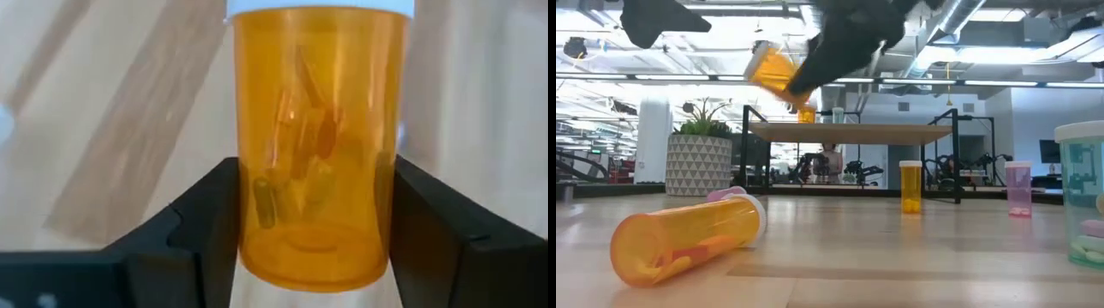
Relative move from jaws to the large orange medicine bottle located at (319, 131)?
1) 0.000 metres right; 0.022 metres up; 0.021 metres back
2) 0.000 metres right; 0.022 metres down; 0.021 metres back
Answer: 1) 0.000 metres right; 0.022 metres up; 0.021 metres back
